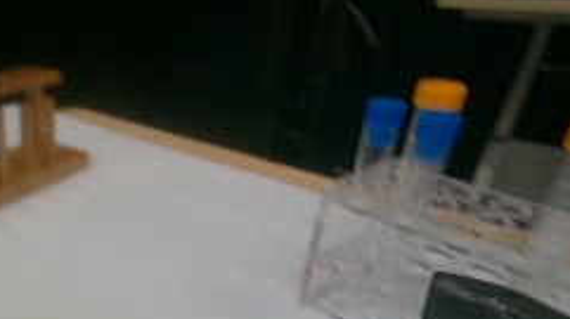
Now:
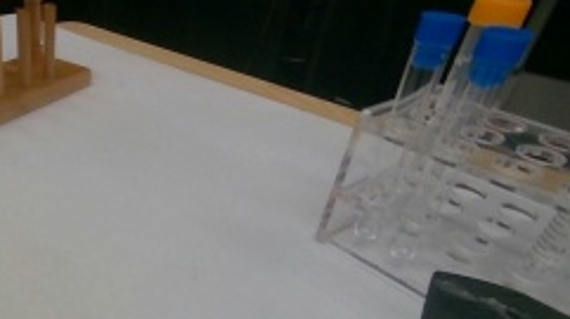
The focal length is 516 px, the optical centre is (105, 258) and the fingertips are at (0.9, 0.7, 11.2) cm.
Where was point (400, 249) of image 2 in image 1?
[377, 310]
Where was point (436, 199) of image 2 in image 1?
[407, 262]
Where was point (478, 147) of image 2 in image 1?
[436, 214]
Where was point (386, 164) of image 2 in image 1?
[355, 231]
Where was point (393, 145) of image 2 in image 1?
[357, 215]
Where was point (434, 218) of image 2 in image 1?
[405, 280]
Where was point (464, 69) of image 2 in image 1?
[411, 146]
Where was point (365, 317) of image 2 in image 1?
out of view
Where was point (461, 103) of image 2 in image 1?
[415, 176]
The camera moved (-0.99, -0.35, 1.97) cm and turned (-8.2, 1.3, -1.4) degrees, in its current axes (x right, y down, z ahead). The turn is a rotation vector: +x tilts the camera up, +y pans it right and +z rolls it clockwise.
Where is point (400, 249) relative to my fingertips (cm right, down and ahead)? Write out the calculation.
In image 1: (377, 310)
Lens distortion: small
Corrected for the turn = (377, 310) rotated by (8.2, -1.3, 1.4) degrees = (360, 242)
Shift in x = 360 - 400 = -40 px
Pixels from centre = 360 - 105 = 255 px
Depth = (focal length * move right - pixels from centre * move ahead) / shift = (516 * (-0.99) - 255 * 1.97) / (-40) = (-510.84 - 502.35) / (-40) = -1013.19 / (-40) = 25.3 cm
Right of the camera: about 14.7 cm
Down from the camera: about -0.5 cm
From the fingertips = (right, down, depth) - fingertips = (14.7, -0.5, 25.3) - (0.9, 0.7, 11.2) = (13.8, -1.2, 14.1) cm
If I closed now, would that point be between the fingertips? no
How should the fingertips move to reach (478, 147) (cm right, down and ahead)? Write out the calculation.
In image 1: (436, 214)
Lens distortion: small
Corrected for the turn = (436, 214) rotated by (8.2, -1.3, 1.4) degrees = (428, 147)
Shift in x = 428 - 478 = -50 px
Pixels from centre = 428 - 105 = 323 px
Depth = (focal length * move right - pixels from centre * move ahead) / shift = (516 * (-0.99) - 323 * 1.97) / (-50) = (-510.84 - 636.31) / (-50) = -1147.15 / (-50) = 22.9 cm
Right of the camera: about 16.7 cm
Down from the camera: about -5.0 cm
From the fingertips = (right, down, depth) - fingertips = (16.7, -5.0, 22.9) - (0.9, 0.7, 11.2) = (15.8, -5.7, 11.7) cm
If I closed now, would that point be between the fingertips? no
